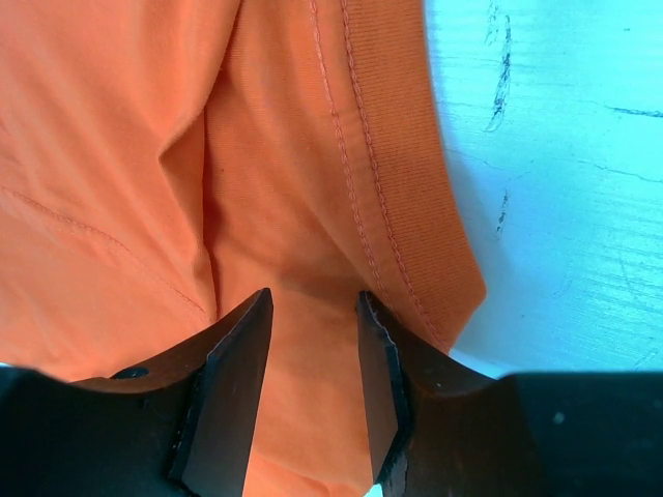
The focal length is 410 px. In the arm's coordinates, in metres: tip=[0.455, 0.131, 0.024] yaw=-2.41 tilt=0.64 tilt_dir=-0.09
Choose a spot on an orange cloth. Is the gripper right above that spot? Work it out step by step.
Orange cloth: pixel (203, 152)
Spot straight below the gripper: (321, 293)
Error right in the picture ≈ -0.047 m
Error up in the picture ≈ 0.048 m
Picture right, in the arm's axes = (cos(yaw), sin(yaw)) = (cos(-2.41), sin(-2.41)) = (-0.744, -0.668)
Picture up, in the arm's axes = (-sin(yaw), cos(yaw)) = (0.668, -0.744)
Move = error right · picture right + error up · picture up = -0.047 · (-0.744, -0.668) + 0.048 · (0.668, -0.744) = (0.067, -0.004) m
Target = tip + move = (0.455, 0.131) + (0.067, -0.004) = (0.522, 0.127) m
Distance to move = √(0.067² + (-0.004)²) = 0.067 m
Lined up (within 0.02 m)? 0.067 ≥ 0.02, so no
